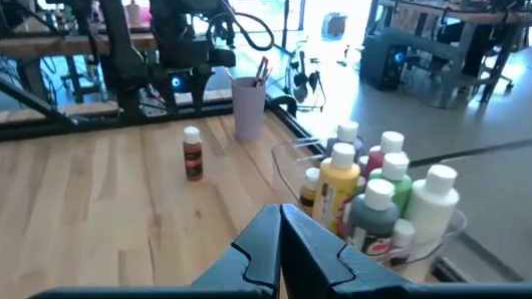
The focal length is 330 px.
Operator: If the camera faces along -z, as in OpenGL, which would have the smaller z coordinate, the small brown paint bottle at x=192, y=145 or the carried bottle at x=433, y=202?
Robot: The small brown paint bottle.
Operator: In a depth visualization where nearer surfaces are drawn brighter, which would appear brighter, the purple cup or the pink bottle at x=390, y=137?
Robot: The pink bottle.
Operator: For a person facing the camera, which one is on their right, the pink bottle at x=390, y=137 or the small brown paint bottle at x=192, y=145?
Robot: The small brown paint bottle.
Operator: If the photo were mistakenly rotated 180 degrees and then flipped top-to-bottom, which side of centre would the carried bottle at x=433, y=202 be on, right or left?
Robot: Left.
Operator: After turning the image 90 degrees clockwise, is the pink bottle at x=390, y=137 below or above the small brown paint bottle at x=192, y=145?
Robot: Below.
Operator: After rotating the photo 90 degrees counterclockwise, is the carried bottle at x=433, y=202 higher or lower than the purple cup?
Robot: Higher.
